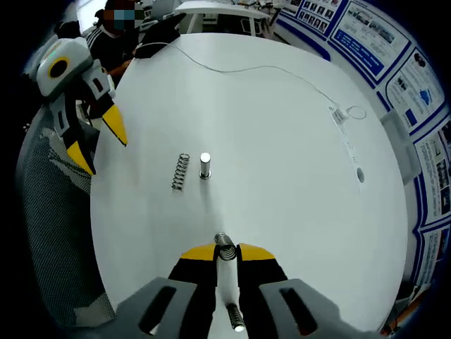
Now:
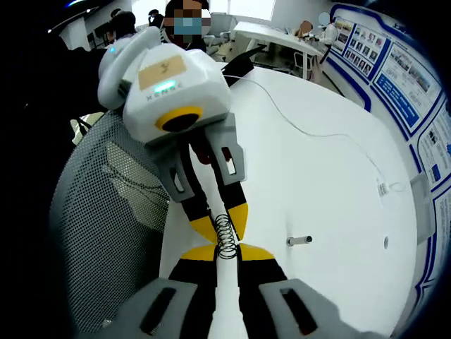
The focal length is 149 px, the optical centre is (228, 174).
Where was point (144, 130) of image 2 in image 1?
moved
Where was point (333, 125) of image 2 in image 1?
[263, 62]
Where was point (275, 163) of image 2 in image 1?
[181, 102]
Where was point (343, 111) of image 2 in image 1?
[280, 52]
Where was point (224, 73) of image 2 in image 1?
[143, 43]
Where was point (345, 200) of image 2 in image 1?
[280, 125]
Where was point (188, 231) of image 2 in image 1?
[103, 183]
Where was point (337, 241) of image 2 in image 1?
[276, 171]
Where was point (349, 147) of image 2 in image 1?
[283, 78]
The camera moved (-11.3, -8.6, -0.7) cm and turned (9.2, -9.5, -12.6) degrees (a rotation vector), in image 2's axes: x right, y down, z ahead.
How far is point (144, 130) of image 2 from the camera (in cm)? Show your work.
Same point in image 1: it moved, so can't triangulate
Estimated depth ~ 7.4 cm
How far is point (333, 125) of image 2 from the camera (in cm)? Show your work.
Same point in image 1: (263, 62)
Lens distortion: too large to triangulate
Estimated depth ~ 38.3 cm
